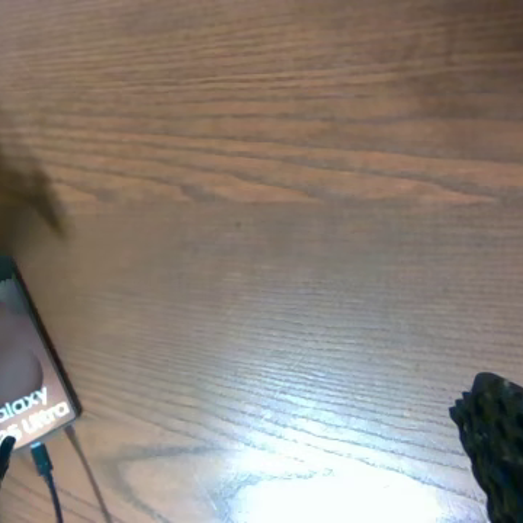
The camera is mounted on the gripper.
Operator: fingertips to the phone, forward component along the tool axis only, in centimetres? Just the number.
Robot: 25.6
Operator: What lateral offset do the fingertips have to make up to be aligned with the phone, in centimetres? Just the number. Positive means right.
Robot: -17.9
